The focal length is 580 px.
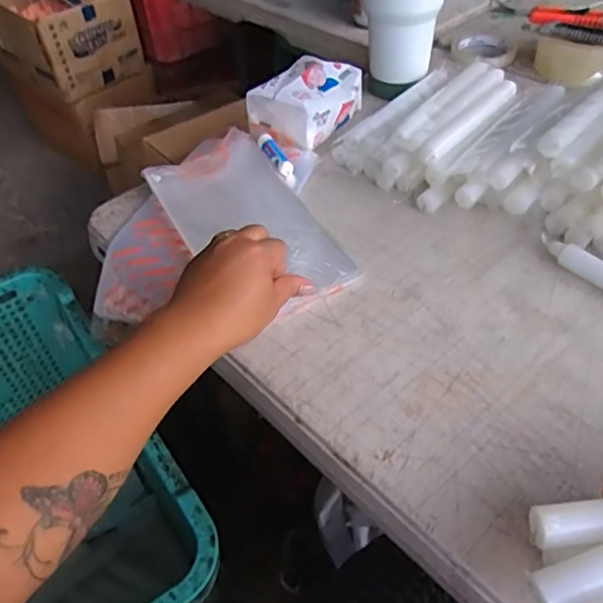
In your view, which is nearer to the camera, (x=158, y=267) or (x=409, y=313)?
(x=409, y=313)

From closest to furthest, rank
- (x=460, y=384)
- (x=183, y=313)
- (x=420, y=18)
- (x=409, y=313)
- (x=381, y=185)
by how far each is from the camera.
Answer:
(x=183, y=313) → (x=460, y=384) → (x=409, y=313) → (x=381, y=185) → (x=420, y=18)

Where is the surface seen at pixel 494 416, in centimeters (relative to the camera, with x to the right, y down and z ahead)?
(14.2, 8.4, 42.7)

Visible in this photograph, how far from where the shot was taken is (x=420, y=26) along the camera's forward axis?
0.72 metres

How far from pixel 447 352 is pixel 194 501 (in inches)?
10.95

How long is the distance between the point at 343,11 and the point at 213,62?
1.07 m

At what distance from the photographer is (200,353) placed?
0.40 meters

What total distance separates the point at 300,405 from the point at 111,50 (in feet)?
5.69

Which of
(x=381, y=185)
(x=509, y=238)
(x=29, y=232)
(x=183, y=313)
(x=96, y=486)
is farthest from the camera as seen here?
(x=29, y=232)

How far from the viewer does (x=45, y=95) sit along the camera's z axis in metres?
1.89

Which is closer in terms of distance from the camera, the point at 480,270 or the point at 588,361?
the point at 588,361

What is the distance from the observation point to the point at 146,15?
184.1cm

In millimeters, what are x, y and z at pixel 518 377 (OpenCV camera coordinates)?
(168, 59, 451)

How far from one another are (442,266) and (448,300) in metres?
0.04

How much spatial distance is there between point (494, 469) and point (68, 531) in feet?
0.90

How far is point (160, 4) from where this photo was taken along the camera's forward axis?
1.82 m

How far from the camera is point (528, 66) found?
829mm

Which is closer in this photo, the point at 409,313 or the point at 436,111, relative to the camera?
the point at 409,313

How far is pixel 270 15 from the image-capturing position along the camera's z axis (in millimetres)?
1059

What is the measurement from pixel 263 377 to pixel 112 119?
1209 mm

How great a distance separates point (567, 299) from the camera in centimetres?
50.7

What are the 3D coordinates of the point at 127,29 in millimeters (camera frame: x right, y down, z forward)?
(-547, -858, 1832)

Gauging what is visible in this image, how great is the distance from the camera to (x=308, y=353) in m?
0.48
